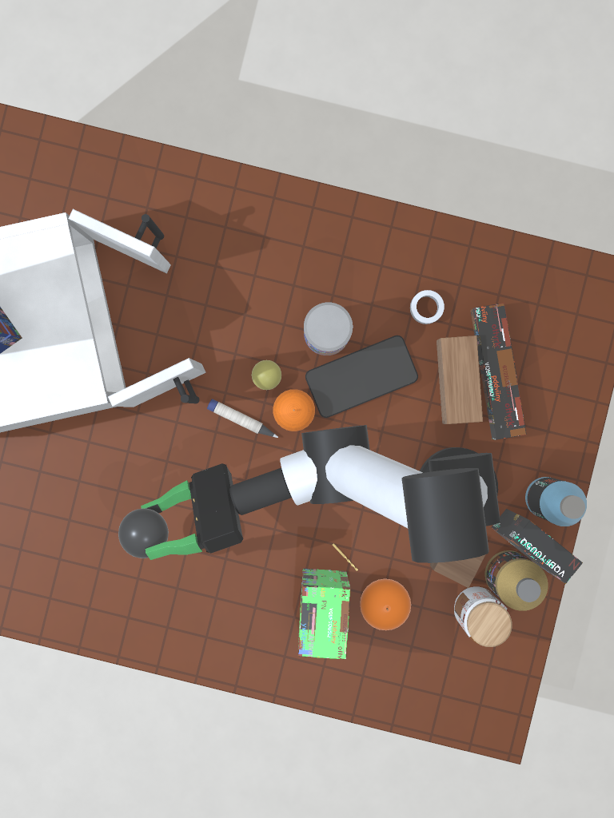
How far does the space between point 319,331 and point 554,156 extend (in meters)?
0.955

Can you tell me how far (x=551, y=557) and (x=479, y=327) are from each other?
0.343m

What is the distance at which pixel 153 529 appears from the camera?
1.504 meters

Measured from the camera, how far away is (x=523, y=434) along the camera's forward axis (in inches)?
63.20

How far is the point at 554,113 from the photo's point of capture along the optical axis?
2.253 metres

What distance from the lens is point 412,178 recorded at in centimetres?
225.3

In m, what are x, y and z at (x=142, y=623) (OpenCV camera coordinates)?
(-0.237, 0.310, 1.645)

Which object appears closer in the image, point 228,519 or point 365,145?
point 228,519

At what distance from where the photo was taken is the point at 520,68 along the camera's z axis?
2253mm

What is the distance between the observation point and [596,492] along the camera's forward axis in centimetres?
225.1

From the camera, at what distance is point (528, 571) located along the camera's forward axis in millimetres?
1521

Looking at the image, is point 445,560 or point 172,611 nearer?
point 445,560

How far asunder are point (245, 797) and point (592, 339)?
3.881 feet

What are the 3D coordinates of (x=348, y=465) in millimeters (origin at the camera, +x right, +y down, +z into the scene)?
(51, 70, 1423)

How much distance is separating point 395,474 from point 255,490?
0.236 metres

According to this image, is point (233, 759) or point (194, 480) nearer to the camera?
point (194, 480)

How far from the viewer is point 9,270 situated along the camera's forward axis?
4.804 feet
